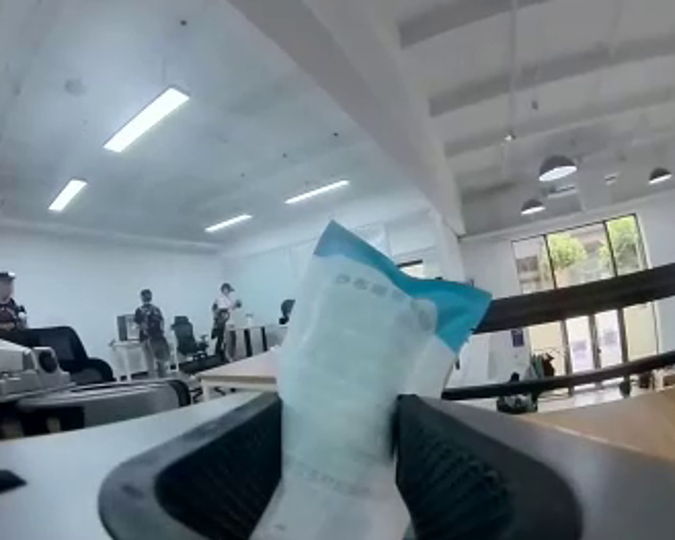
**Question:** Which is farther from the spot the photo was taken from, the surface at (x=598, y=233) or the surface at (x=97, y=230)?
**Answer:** The surface at (x=598, y=233), I'd say.

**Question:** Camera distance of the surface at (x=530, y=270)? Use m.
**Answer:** About 7.12 m.

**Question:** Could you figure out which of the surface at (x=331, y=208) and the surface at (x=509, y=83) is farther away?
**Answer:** The surface at (x=331, y=208) is the more distant one.

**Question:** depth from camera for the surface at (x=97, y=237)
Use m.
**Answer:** Maybe 5.20 m.

